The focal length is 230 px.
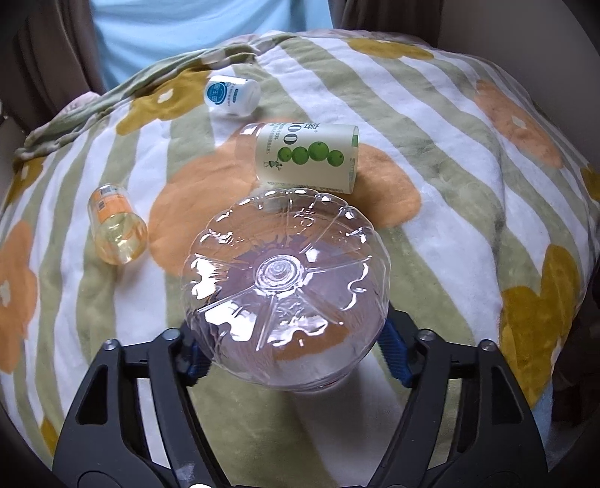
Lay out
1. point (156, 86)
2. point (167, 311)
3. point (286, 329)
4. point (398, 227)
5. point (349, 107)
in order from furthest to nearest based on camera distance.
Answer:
point (156, 86) > point (349, 107) > point (398, 227) > point (167, 311) > point (286, 329)

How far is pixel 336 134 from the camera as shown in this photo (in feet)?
0.568

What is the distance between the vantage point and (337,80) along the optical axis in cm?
34.7

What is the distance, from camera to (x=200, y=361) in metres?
0.069

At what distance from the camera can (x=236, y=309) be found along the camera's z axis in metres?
0.071

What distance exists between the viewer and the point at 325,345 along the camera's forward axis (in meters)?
0.066

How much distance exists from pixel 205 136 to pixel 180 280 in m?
0.218

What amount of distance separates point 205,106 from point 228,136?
124 millimetres

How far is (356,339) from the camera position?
69 mm

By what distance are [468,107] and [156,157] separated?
0.551 m

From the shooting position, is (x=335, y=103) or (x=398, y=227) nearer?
(x=398, y=227)

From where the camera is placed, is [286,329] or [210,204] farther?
[210,204]

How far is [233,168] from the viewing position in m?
0.254

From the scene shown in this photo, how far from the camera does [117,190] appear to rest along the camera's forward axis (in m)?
0.194

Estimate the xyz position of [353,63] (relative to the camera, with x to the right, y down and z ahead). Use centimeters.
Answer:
(10.7, -33.9, 36.7)

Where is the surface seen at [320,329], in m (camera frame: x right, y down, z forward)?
(0.006, 0.030, 0.066)

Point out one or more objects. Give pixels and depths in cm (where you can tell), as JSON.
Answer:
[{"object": "red label", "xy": [287, 288], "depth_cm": 7.1}, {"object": "orange-labelled clear cup", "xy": [116, 232]}, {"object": "blue label", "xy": [231, 96], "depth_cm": 28.7}]

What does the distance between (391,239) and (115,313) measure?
0.264 meters
